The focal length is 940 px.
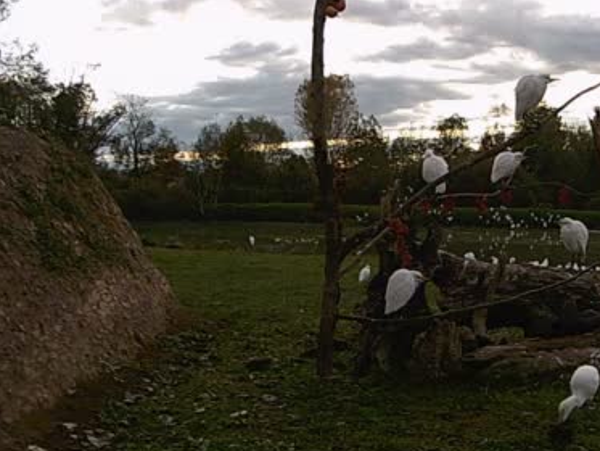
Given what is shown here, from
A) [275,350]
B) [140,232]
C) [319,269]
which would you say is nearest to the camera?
[275,350]

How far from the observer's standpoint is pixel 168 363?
259 inches

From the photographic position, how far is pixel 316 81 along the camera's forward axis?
230 inches

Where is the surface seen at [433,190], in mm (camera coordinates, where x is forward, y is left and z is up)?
(5965, -851, 221)

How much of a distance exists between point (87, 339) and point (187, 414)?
107 centimetres

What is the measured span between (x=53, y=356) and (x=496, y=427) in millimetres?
2503

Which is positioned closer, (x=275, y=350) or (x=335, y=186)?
(x=335, y=186)

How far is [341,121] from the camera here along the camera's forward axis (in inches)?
1458

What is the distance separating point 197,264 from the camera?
43.9ft

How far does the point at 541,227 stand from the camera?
2932 centimetres

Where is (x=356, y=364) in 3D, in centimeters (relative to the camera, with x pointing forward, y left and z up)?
(605, -36, -90)

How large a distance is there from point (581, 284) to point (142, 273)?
138 inches

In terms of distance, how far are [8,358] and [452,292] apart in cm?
305

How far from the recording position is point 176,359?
6.71 m

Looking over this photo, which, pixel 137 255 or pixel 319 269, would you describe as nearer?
pixel 137 255

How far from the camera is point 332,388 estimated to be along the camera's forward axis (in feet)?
18.9

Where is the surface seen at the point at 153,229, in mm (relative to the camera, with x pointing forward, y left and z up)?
(30667, 4698, -128)

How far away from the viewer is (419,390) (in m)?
5.67

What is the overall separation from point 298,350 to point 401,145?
3203 centimetres

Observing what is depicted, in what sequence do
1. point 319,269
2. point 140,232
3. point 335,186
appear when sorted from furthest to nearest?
point 140,232
point 319,269
point 335,186

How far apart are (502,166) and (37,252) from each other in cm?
304

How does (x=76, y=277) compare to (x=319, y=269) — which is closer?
(x=76, y=277)

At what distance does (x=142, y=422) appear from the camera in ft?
16.7
